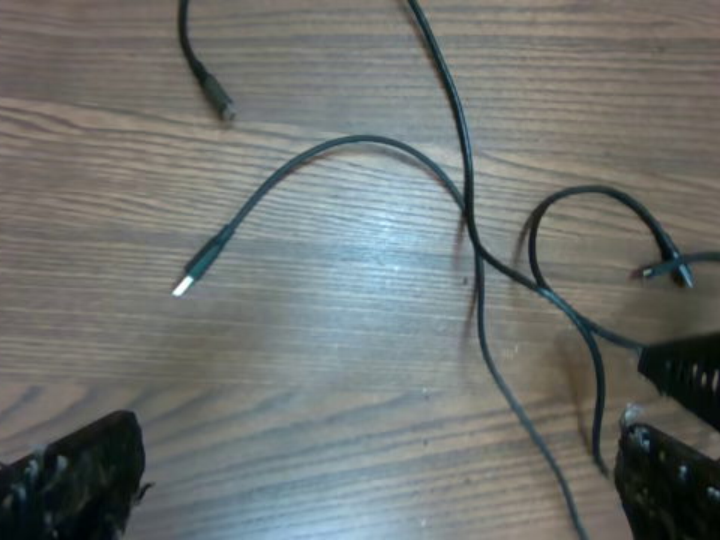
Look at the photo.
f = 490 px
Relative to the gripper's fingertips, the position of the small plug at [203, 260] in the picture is higher.
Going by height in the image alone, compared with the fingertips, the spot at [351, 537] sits lower.
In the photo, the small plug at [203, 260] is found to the left of the gripper.
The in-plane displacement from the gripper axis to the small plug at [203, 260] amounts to 10.6 cm to the left and 4.6 cm down.
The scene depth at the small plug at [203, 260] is 28.0 cm.
